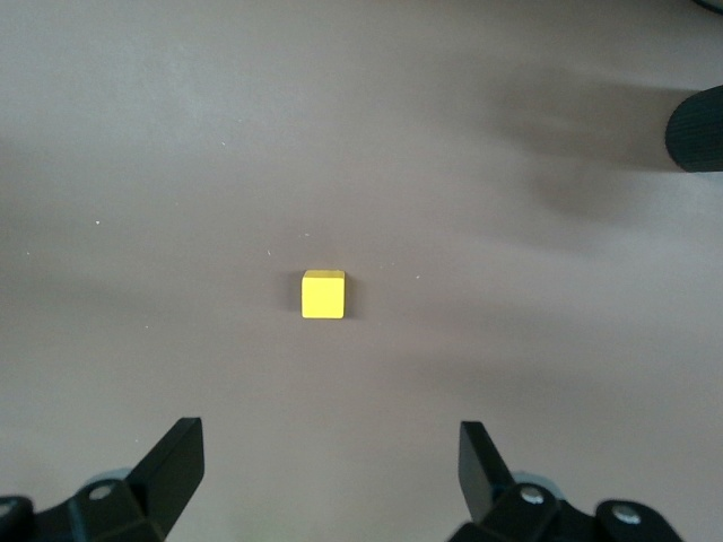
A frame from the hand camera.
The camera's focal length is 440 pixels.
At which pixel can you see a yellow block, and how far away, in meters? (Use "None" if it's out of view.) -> <322, 296>, 0.515 meters
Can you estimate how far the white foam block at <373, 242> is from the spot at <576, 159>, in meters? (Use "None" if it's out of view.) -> None
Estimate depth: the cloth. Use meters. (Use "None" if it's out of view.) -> None
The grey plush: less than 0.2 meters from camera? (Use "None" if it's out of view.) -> None
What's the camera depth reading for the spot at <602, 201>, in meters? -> 0.543 meters
